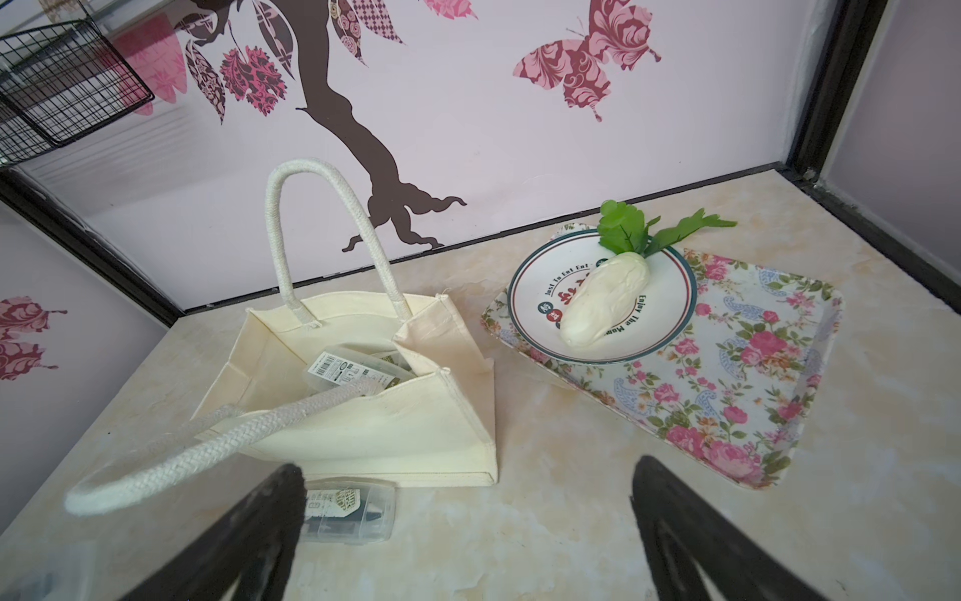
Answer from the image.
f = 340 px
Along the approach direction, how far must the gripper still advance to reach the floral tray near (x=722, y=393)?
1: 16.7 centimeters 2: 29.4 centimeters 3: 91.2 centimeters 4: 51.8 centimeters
1

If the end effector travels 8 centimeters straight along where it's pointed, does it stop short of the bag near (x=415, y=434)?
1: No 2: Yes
2

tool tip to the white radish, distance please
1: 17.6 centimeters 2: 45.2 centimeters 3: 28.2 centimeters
3

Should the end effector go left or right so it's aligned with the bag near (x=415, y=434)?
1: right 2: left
2

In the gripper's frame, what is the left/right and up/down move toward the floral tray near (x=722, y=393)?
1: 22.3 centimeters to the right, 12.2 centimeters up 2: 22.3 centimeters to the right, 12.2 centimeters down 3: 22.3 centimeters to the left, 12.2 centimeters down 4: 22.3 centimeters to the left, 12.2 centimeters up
2

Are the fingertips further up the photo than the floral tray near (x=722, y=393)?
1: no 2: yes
1

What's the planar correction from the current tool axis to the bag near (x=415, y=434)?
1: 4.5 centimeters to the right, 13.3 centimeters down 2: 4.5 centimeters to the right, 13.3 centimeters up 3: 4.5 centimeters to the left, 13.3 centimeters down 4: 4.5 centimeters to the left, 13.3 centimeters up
3

